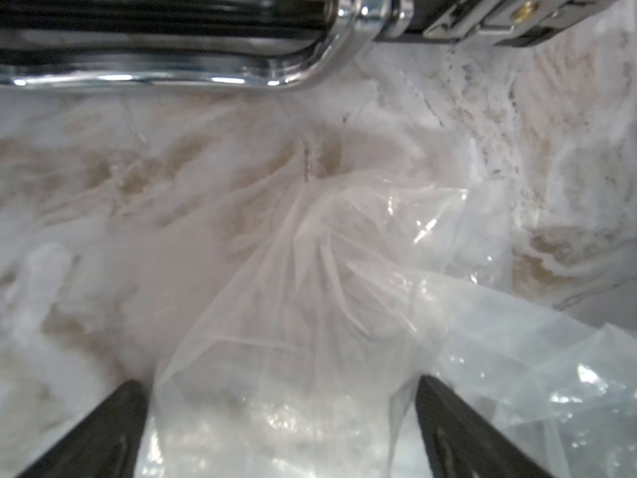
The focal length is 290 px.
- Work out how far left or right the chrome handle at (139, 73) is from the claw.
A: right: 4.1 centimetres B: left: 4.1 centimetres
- B: left: 4.1 centimetres
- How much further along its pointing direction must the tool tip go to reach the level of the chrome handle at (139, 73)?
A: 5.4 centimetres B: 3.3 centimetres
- B: 3.3 centimetres
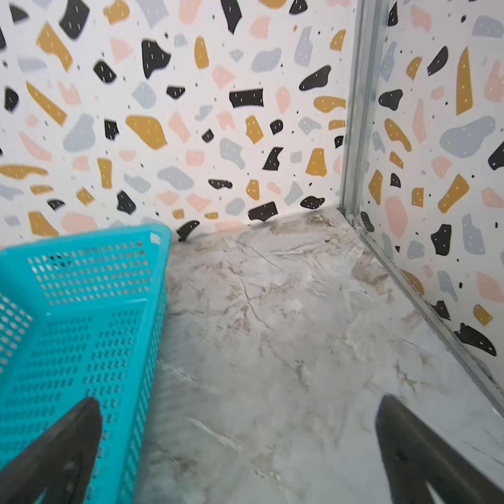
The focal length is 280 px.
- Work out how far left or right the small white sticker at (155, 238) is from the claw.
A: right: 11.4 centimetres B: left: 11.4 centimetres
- B: left: 11.4 centimetres
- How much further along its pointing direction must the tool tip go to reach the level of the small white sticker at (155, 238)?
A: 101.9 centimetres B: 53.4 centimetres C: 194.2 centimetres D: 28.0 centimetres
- D: 28.0 centimetres
